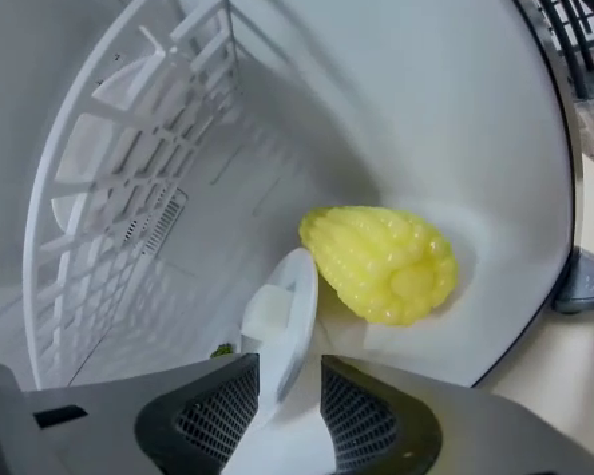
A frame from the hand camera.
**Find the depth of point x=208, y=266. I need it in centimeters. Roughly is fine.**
Depth: 24 cm.

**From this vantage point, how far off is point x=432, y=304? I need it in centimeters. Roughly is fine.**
Maybe 7 cm.

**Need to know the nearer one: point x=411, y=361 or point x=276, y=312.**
Going with point x=411, y=361.

